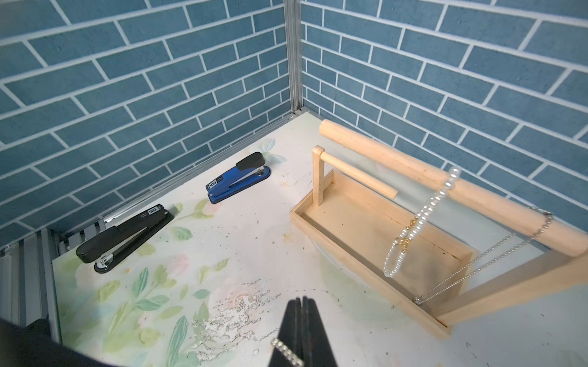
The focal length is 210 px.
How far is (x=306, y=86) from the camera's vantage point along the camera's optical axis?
0.693 metres

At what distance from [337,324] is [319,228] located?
0.534 ft

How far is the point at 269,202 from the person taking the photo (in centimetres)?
48.0

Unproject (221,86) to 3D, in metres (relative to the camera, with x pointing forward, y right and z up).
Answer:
(0.553, -0.202, 0.259)

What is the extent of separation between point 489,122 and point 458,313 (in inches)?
12.77

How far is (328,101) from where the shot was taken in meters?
0.657

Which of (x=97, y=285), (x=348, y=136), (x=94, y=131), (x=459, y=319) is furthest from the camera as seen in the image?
(x=94, y=131)

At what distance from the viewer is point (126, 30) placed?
1.246 ft

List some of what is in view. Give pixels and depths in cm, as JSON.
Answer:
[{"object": "black stapler", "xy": [124, 235], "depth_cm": 39.6}]

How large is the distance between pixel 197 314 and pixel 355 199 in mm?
371

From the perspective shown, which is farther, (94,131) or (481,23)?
(94,131)

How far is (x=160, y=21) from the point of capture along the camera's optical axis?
404mm

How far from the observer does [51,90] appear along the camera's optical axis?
14.07 inches

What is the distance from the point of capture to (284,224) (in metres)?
0.446

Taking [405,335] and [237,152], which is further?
[237,152]

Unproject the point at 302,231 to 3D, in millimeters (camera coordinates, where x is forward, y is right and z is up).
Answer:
(430, 12, -80)

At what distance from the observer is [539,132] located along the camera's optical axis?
0.336 meters

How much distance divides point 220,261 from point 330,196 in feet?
0.880
